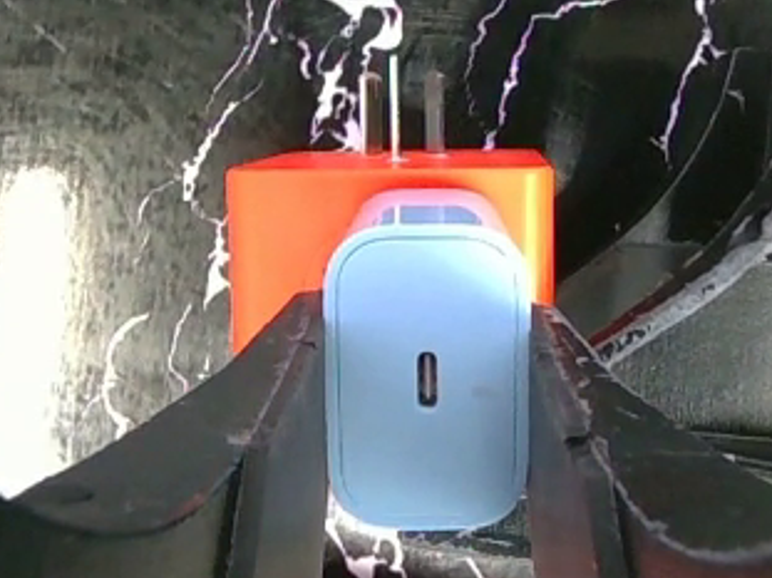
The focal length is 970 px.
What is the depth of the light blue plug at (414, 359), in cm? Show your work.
Physical span ~ 2.4 cm
Endpoints: (326, 359), (527, 359)
Span in the image = 527 - 326 = 201 px
Distance from the camera = focal length * physical span / span in the image = 970 * 2.4 / 201 = 11.6 cm
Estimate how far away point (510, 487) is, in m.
0.104
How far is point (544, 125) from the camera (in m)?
0.263
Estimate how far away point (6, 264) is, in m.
0.234
